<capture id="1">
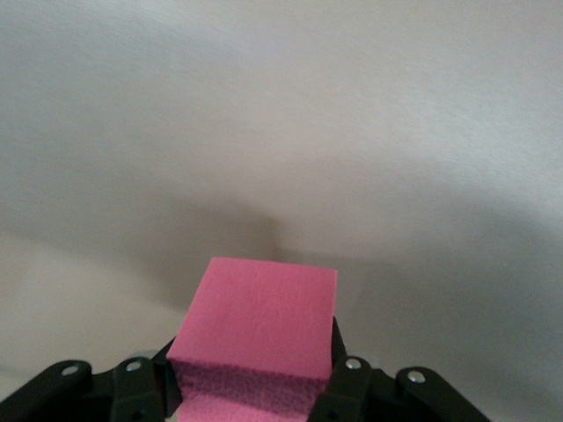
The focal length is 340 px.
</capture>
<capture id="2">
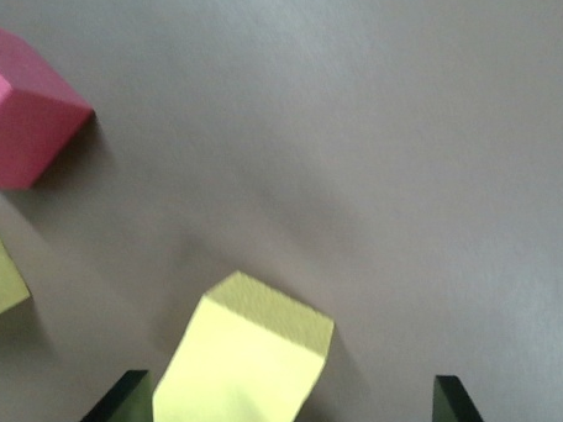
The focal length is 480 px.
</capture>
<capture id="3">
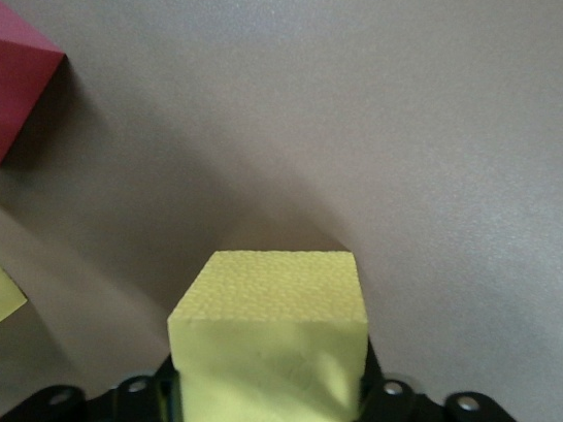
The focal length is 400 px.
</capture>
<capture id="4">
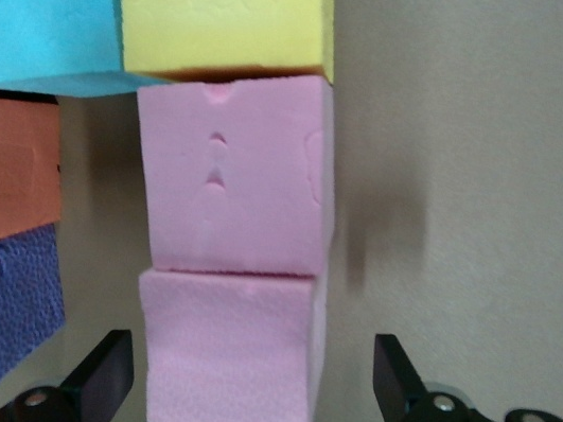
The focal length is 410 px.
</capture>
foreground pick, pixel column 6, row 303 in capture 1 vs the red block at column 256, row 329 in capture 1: red block at column 256, row 329 in capture 1
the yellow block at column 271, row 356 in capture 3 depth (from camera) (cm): 12.1
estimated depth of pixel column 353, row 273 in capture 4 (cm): 18.7
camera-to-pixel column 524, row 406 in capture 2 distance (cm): 24.2
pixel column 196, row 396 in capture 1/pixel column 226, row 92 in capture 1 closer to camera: pixel column 196, row 396 in capture 1
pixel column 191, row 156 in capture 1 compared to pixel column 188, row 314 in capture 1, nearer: pixel column 188, row 314 in capture 1
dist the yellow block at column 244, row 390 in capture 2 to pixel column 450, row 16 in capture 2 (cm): 20.6
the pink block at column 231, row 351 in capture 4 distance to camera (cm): 13.5
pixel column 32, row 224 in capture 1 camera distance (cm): 21.9
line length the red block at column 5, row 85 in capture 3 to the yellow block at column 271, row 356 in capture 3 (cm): 13.5
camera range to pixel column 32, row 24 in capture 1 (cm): 18.2
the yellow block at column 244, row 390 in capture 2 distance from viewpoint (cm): 20.7
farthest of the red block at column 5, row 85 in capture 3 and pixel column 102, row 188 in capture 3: pixel column 102, row 188 in capture 3
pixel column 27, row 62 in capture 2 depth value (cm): 25.5
